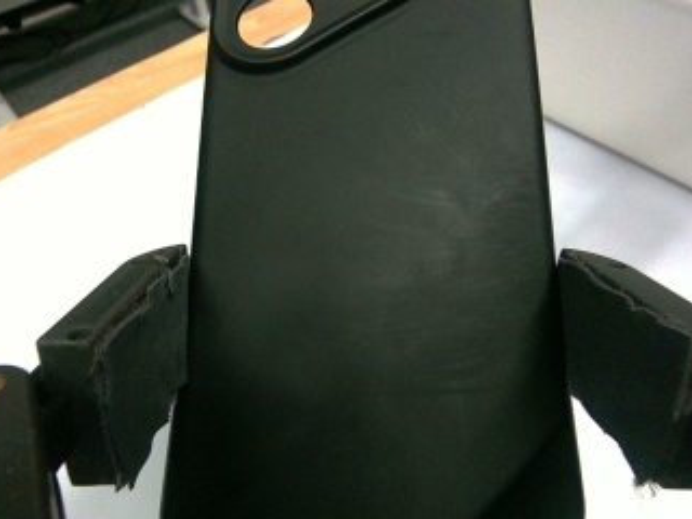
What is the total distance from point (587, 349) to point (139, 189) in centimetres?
27.6

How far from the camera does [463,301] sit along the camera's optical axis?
0.08m

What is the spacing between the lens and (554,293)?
8.6cm

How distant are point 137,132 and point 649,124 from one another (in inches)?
12.69

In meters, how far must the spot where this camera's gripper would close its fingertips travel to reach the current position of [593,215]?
0.21

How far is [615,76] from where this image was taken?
0.27 meters

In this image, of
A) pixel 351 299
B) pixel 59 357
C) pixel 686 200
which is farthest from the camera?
pixel 686 200

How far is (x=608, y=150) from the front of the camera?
0.30 m

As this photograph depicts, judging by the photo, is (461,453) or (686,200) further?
(686,200)

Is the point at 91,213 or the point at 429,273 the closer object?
the point at 429,273

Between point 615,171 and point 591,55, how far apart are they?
7.0 centimetres

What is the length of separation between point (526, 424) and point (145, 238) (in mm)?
238

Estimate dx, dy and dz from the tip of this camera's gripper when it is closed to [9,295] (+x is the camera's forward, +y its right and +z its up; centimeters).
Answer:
(12.9, -18.5, -1.1)

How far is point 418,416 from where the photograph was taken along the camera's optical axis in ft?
0.26

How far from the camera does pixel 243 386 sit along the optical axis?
0.259 ft

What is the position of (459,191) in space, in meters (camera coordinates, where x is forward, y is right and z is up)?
(0.089, 0.021, 0.013)

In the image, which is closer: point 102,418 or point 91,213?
point 102,418

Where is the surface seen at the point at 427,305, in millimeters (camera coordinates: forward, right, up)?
(83, 14, -8)

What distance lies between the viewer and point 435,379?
8.1 cm

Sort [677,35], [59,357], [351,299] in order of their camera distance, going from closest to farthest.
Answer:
[59,357], [351,299], [677,35]

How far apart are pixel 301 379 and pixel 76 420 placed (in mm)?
34

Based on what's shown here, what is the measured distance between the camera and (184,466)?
7.7cm

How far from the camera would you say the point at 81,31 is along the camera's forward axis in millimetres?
1701

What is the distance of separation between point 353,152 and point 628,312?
53mm

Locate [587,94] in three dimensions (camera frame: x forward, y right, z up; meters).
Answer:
(0.284, 0.143, 0.099)

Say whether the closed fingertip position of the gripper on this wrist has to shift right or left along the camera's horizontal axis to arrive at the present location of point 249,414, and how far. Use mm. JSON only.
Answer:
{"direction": "left", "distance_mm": 21}

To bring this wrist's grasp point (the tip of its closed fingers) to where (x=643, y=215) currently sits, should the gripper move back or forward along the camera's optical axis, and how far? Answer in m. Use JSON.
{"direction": "forward", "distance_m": 0.154}
